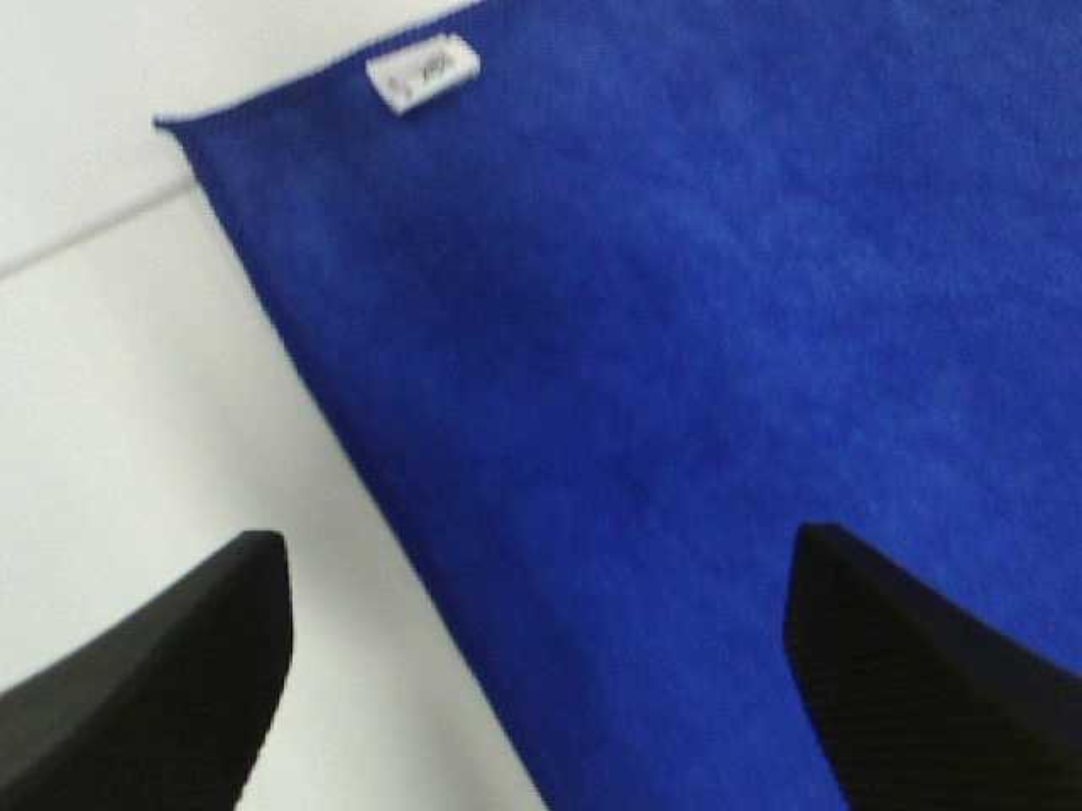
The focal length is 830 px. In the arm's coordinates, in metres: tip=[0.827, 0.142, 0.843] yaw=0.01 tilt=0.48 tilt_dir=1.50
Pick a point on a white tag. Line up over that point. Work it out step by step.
White tag: pixel (426, 68)
Where the gripper would land: (510, 527)
Error right in the picture: about -0.028 m
Error up in the picture: about 0.133 m
Picture right, in the arm's axes = (cos(yaw), sin(yaw)) = (cos(0.01), sin(0.01)) = (1.000, 0.010)
Picture up, in the arm's axes = (-sin(yaw), cos(yaw)) = (-0.010, 1.000)
Move = error right * picture right + error up * picture up = -0.028 * (1.000, 0.010) + 0.133 * (-0.010, 1.000) = (-0.029, 0.133) m
New position = tip + move = (0.827, 0.142) + (-0.029, 0.133) = (0.798, 0.275) m
Length of the move = sqrt((-0.029)^2 + 0.133^2) = 0.136 m
Lined up before moving (within 0.02 m)? 0.136 >= 0.02, so no
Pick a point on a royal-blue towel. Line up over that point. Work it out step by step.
Royal-blue towel: pixel (712, 277)
Where the gripper would land: (510, 527)
Error right in the picture: about 0.058 m
Error up in the picture: about 0.073 m
Picture right, in the arm's axes = (cos(yaw), sin(yaw)) = (cos(0.01), sin(0.01)) = (1.000, 0.010)
Picture up, in the arm's axes = (-sin(yaw), cos(yaw)) = (-0.010, 1.000)
Move = error right * picture right + error up * picture up = 0.058 * (1.000, 0.010) + 0.073 * (-0.010, 1.000) = (0.057, 0.074) m
New position = tip + move = (0.827, 0.142) + (0.057, 0.074) = (0.884, 0.216) m
Length of the move = sqrt(0.057^2 + 0.074^2) = 0.093 m
Lined up before moving (within 0.02 m)? 0.093 >= 0.02, so no
